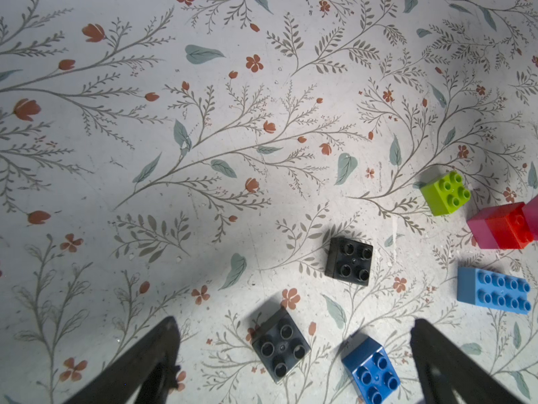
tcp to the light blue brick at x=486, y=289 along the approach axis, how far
0.092 meters
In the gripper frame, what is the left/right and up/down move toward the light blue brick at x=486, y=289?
right: 0.174 meters, down: 0.076 meters
